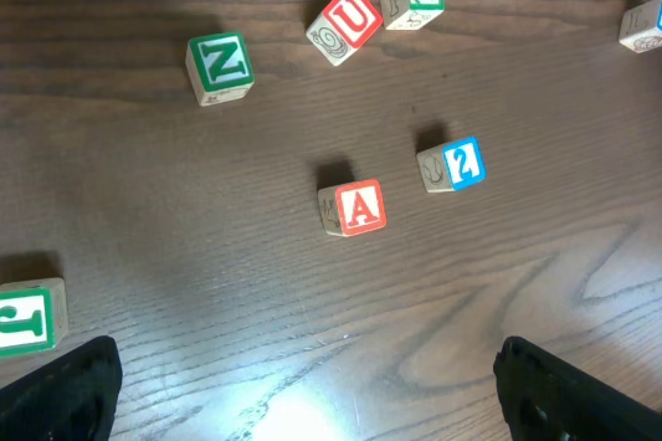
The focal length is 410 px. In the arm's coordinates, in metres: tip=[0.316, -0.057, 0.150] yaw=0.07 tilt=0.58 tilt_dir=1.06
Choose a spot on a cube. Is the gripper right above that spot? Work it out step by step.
Cube: pixel (21, 309)
Where the gripper would land: (214, 278)
Gap right in the image ≈ -0.092 m
Gap up in the image ≈ -0.008 m
Image right, in the arm's axes = (cos(yaw), sin(yaw)) = (cos(0.07), sin(0.07)) = (0.998, 0.070)
Image up, in the arm's axes = (-sin(yaw), cos(yaw)) = (-0.070, 0.998)
Move = gap right · image right + gap up · image up = -0.092 · (0.998, 0.070) + (-0.008) · (-0.070, 0.998) = (-0.091, -0.014) m
Target = tip + move = (0.316, -0.057) + (-0.091, -0.014) = (0.225, -0.071) m
Distance to move = √((-0.091)² + (-0.014)²) = 0.092 m
Lined up (within 0.02 m)? 0.092 ≥ 0.02, so no
